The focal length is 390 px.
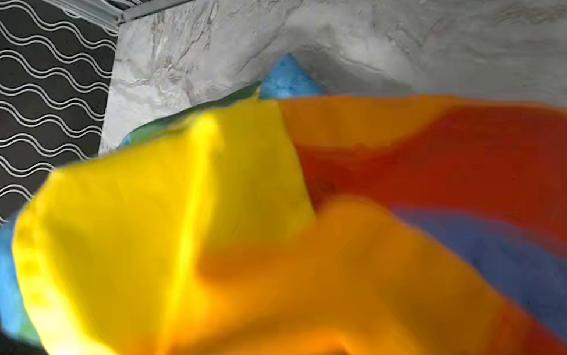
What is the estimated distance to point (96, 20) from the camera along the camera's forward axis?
2.364 feet

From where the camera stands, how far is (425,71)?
35.7 cm

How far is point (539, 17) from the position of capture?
31.1 cm

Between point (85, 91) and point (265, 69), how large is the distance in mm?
439

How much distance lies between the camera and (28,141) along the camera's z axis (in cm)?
64.8

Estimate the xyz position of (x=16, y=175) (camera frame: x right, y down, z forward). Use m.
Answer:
(-0.457, -0.003, 0.637)

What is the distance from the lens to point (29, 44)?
0.64 metres

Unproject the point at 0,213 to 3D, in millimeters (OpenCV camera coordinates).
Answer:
(-471, 56, 620)

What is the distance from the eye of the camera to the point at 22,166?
2.113ft

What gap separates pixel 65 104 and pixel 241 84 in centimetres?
40.4

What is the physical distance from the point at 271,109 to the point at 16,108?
695mm

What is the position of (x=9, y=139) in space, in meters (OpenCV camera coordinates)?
(-0.461, -0.060, 0.626)

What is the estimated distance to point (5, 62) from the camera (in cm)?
61.6

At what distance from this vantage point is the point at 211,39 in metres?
0.54

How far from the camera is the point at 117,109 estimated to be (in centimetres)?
66.0
